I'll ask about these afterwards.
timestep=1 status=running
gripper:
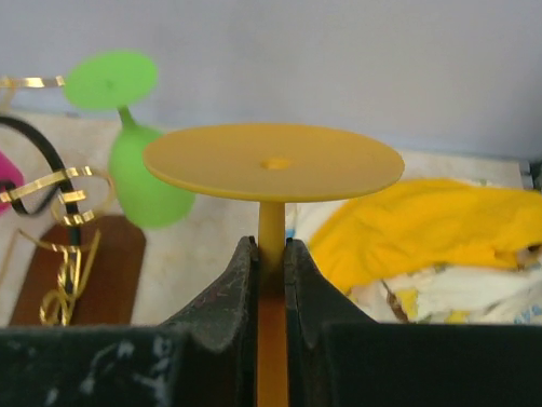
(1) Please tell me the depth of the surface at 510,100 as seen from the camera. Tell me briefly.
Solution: Close to 53.7 cm.
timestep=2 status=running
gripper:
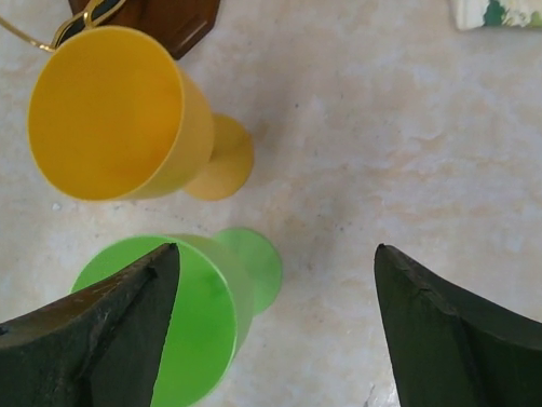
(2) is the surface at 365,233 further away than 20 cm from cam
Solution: Yep
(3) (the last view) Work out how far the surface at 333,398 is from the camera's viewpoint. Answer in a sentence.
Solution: It's roughly 34.4 cm from the lens.
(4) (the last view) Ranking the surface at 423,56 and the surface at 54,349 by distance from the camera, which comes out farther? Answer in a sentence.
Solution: That would be the surface at 423,56.
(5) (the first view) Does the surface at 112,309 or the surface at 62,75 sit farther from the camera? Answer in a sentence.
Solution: The surface at 62,75, it's more distant.
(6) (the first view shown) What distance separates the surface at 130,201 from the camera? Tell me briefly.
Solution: Roughly 42.3 cm from the viewpoint.
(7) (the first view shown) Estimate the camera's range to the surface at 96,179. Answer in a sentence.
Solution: It's 60.5 cm away.
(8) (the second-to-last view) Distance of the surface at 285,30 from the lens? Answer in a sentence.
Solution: The depth is 50.8 cm.
